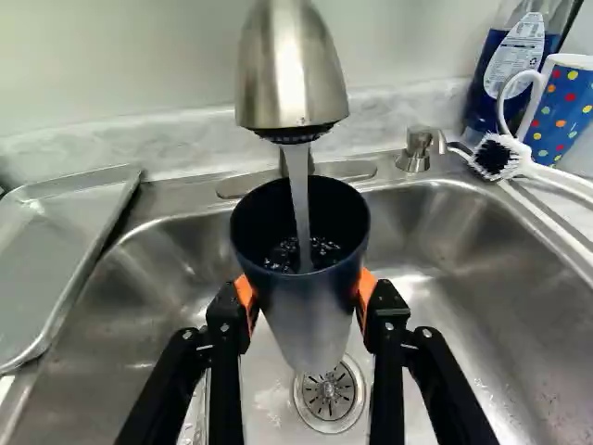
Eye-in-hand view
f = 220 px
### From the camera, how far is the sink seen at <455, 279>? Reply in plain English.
The scene depth at the sink seen at <455, 279> is 38.8 centimeters.

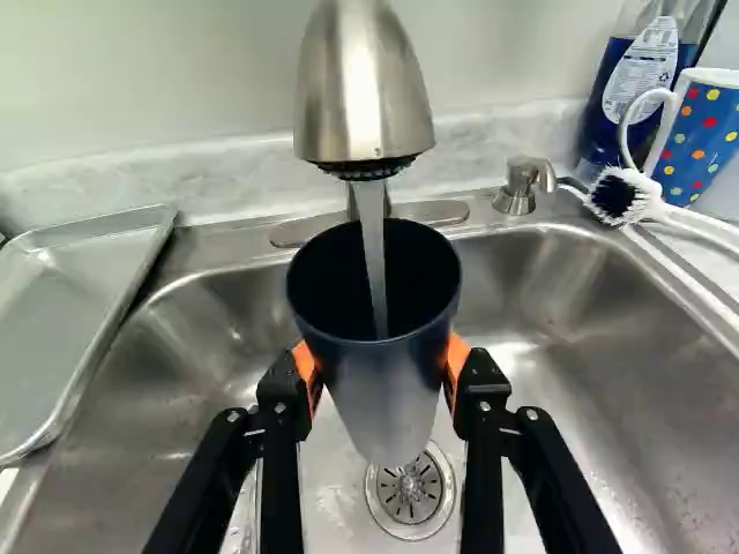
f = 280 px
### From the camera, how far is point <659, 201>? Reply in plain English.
The scene depth at point <659, 201> is 29.3 centimeters.

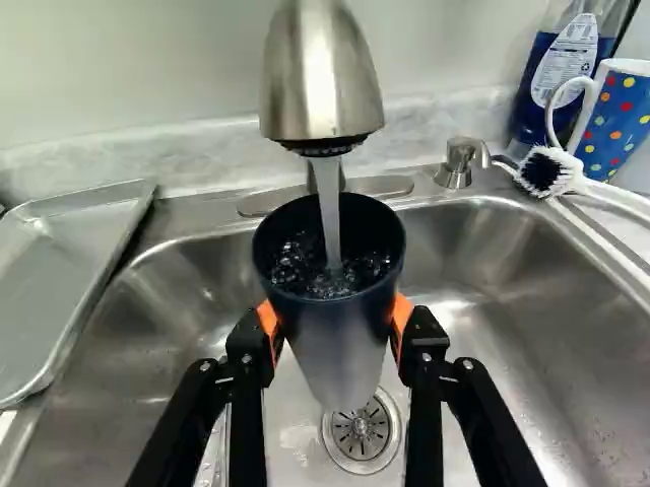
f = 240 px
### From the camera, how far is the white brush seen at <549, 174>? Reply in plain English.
The scene depth at the white brush seen at <549, 174> is 29.8 centimeters.

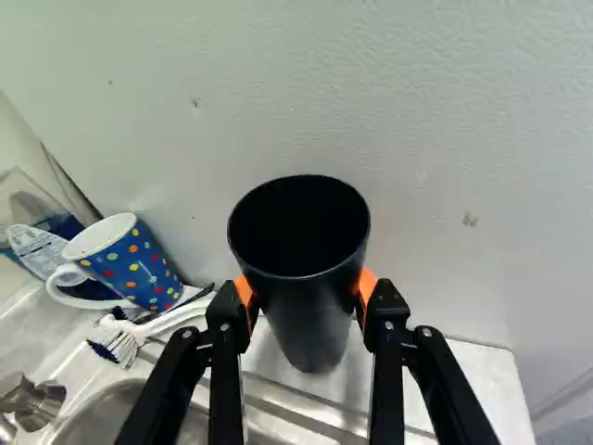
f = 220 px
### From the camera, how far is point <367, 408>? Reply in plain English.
The scene depth at point <367, 408> is 21.0 centimeters.

